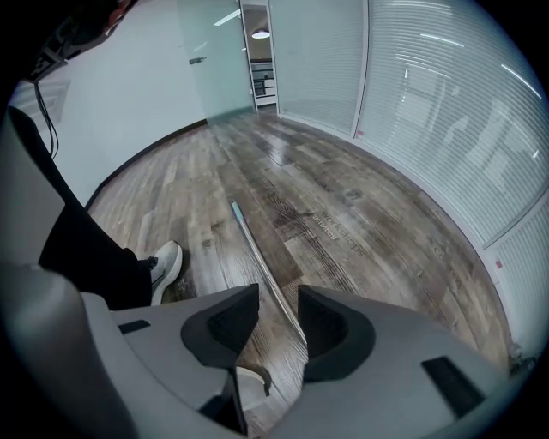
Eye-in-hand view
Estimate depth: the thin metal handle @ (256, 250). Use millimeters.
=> I'd say 356 mm.
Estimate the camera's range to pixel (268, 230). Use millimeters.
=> 400 mm from the camera.
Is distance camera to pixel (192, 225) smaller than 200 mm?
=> nope
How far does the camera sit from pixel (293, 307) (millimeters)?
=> Estimated at 268 mm.
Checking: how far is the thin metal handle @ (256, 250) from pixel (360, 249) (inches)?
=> ~11.8 in
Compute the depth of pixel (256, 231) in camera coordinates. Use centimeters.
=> The camera is 39.8 cm from pixel (256, 231).
